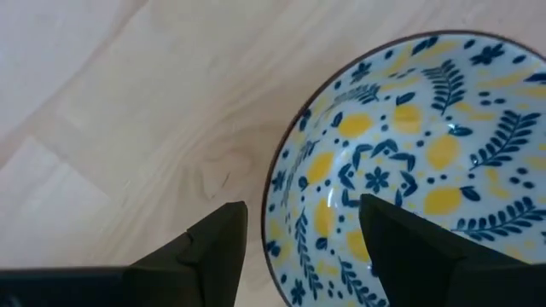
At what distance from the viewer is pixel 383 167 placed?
0.146m

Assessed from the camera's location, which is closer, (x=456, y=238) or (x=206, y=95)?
(x=456, y=238)

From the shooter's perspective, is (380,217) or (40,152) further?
(40,152)

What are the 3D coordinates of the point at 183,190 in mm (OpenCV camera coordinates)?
(-49, 18, 148)

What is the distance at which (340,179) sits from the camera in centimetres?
14.4

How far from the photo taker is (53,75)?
13.0 cm

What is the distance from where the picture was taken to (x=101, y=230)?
146 millimetres

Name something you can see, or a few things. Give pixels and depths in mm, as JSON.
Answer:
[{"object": "bowl", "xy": [409, 162], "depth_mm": 146}]

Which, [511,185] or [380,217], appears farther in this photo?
[511,185]

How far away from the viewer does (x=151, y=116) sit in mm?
139

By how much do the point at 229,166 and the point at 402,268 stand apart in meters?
0.097

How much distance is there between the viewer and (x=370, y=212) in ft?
0.312

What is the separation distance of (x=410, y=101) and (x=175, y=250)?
0.400 feet

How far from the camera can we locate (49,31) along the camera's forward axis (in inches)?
4.99

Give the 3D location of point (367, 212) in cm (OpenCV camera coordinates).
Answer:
(3.3, 2.0, 9.8)

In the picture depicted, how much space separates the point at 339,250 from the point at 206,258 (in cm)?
9.6

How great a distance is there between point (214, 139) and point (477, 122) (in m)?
0.130

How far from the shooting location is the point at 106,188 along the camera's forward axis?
5.61 inches
